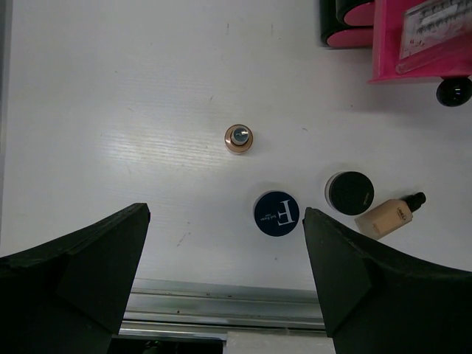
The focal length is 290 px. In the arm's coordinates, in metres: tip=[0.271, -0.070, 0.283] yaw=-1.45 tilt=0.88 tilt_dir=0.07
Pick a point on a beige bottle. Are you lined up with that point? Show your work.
Beige bottle: pixel (392, 214)
Where the gripper would land, going straight down: (222, 191)
Gap right in the picture ≈ 0.235 m
Gap up in the picture ≈ -0.031 m
Picture right, in the arm's axes = (cos(yaw), sin(yaw)) = (cos(-1.45), sin(-1.45)) = (0.121, -0.993)
Picture up, in the arm's axes = (-sin(yaw), cos(yaw)) = (0.993, 0.121)
Move = gap right × picture right + gap up × picture up = 0.235 × (0.121, -0.993) + (-0.031) × (0.993, 0.121) = (-0.002, -0.237) m
Target = tip + move = (0.271, -0.070) + (-0.002, -0.237) = (0.269, -0.307) m
Distance to move = √((-0.002)² + (-0.237)²) = 0.237 m
Lined up (within 0.02 m)? 0.237 ≥ 0.02, so no
